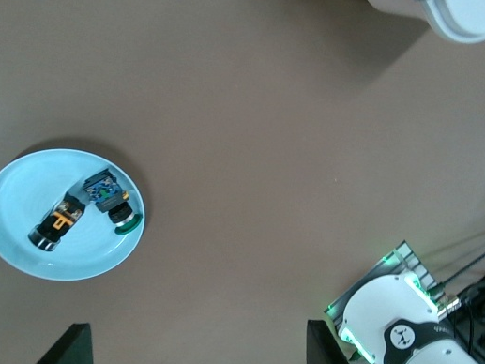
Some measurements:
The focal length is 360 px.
lateral offset of the pale blue plate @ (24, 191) from the gripper fingers?
Answer: left 0.228 m
Along the approach axis only, how far from the fingertips to the pale blue plate?
Answer: approx. 0.271 m
Is the pale blue plate higher or lower than the gripper's aim point in the wrist camera, and by what distance?
Answer: up 0.037 m
